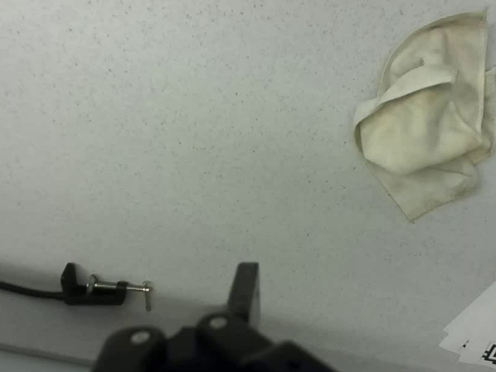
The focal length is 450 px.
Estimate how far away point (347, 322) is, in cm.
65.6
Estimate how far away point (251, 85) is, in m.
0.49
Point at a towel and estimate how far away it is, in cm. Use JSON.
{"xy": [425, 125], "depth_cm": 43.1}
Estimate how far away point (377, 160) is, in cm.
46.0
